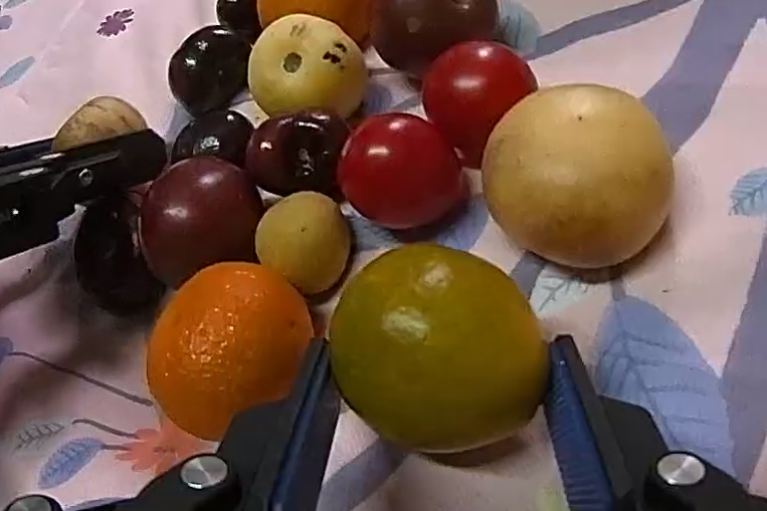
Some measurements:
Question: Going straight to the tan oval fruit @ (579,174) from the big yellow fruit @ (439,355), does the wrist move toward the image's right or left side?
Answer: Right

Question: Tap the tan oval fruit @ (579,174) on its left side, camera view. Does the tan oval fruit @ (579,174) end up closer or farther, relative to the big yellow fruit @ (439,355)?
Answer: Farther

